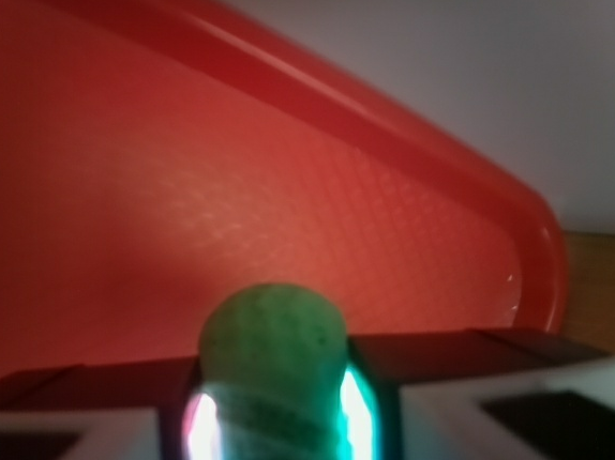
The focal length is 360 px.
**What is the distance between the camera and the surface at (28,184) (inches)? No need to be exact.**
5 inches, roughly.

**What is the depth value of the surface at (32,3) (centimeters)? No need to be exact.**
It's about 11 centimeters away.

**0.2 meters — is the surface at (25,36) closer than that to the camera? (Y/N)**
Y.

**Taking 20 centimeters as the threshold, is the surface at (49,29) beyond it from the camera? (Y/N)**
N.

